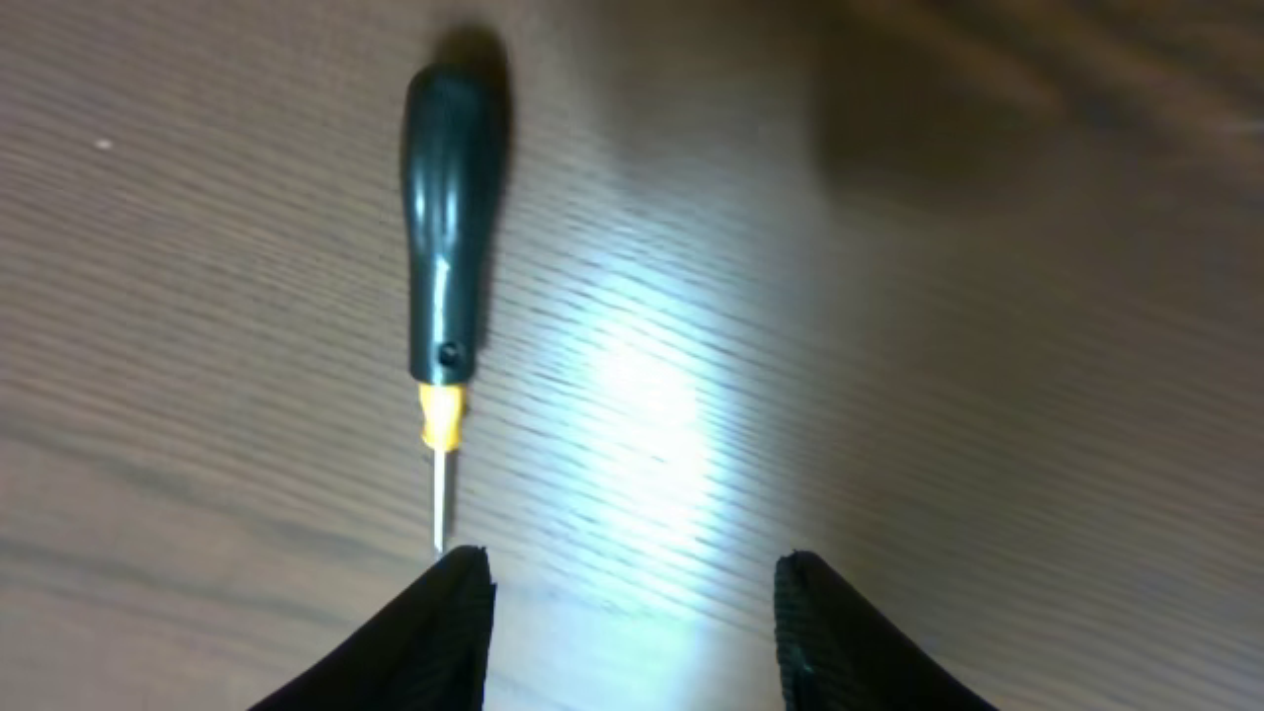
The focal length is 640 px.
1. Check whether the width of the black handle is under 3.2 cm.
Yes
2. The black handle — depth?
I'd estimate 13.4 cm.
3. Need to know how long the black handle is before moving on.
7.6 cm, roughly.
